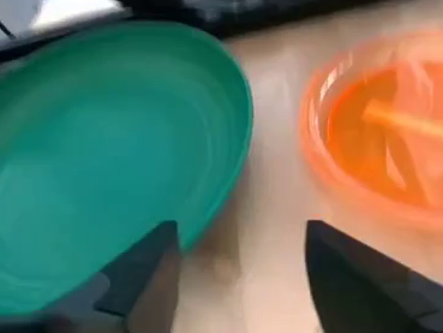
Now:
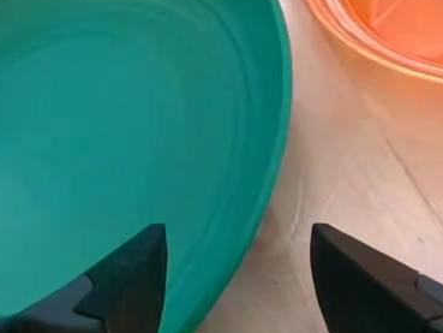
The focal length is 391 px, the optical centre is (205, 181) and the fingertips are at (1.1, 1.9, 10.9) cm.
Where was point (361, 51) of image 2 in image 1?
[323, 169]
